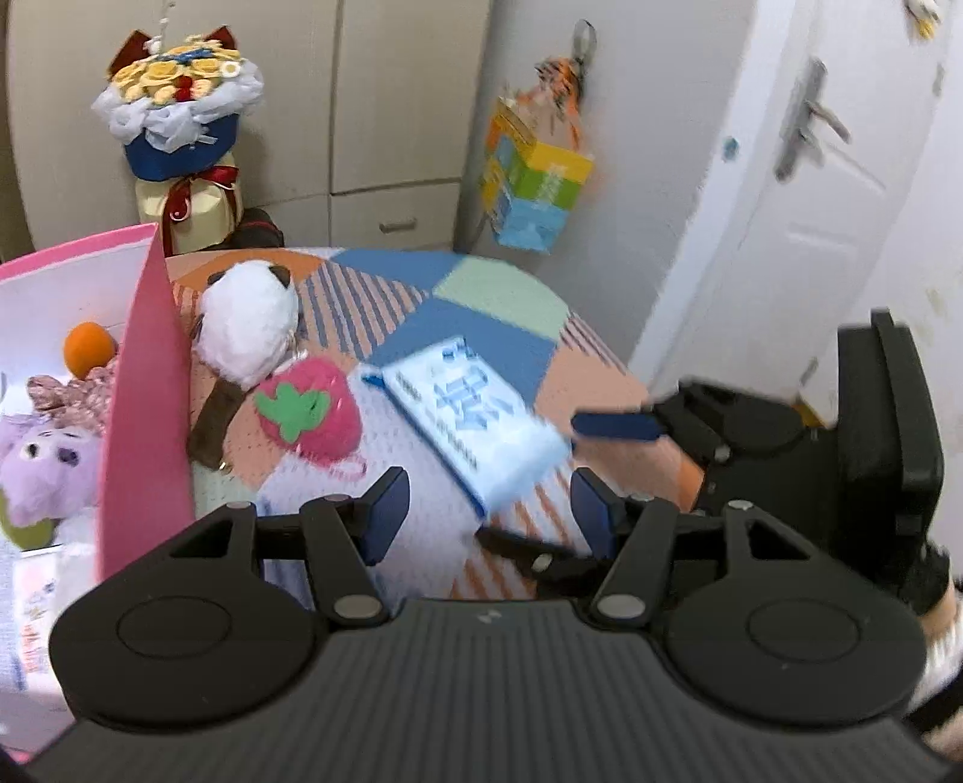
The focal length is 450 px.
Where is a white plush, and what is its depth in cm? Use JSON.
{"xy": [250, 325], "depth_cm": 25.0}
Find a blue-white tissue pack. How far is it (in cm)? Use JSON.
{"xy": [470, 410], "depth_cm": 27.6}
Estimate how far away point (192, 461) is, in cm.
22.8
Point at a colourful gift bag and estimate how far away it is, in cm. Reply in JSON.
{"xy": [535, 180], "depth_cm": 65.9}
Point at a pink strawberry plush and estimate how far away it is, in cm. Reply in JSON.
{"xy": [310, 410], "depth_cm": 23.2}
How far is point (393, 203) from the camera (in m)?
1.01
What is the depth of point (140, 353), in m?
0.16
